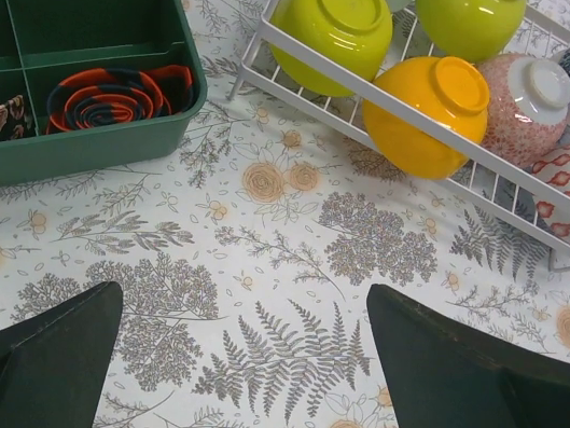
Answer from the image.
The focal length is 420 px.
Does hugging the left side of the frame give less or more clearance from the dish rack seen at (x=489, y=183) than hugging the right side?

more

Before grasping, the arm should get the pink-patterned bowl seen at (x=530, y=87) into the image centre. Should the camera yaw left or right?

right

Someone sees this photo directly on a screen. Which half, left or right, should they look at to find the part of the dish rack seen at (x=489, y=183)?

right

